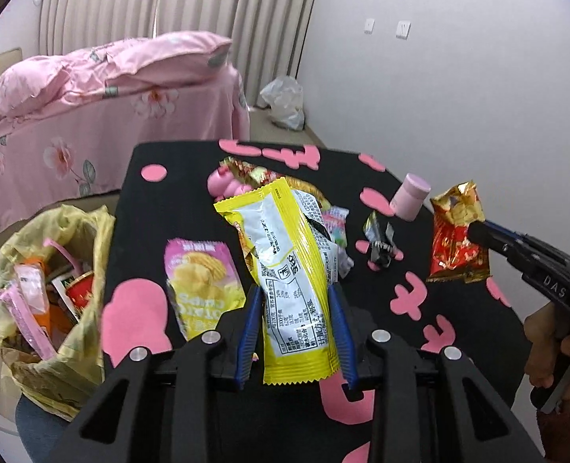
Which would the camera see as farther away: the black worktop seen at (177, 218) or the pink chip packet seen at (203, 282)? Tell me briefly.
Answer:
It would be the black worktop.
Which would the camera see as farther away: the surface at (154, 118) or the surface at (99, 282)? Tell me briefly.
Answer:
It would be the surface at (154, 118).
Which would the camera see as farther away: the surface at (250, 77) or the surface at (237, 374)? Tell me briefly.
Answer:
It would be the surface at (250, 77).
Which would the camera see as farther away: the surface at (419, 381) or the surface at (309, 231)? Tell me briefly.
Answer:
It would be the surface at (309, 231).
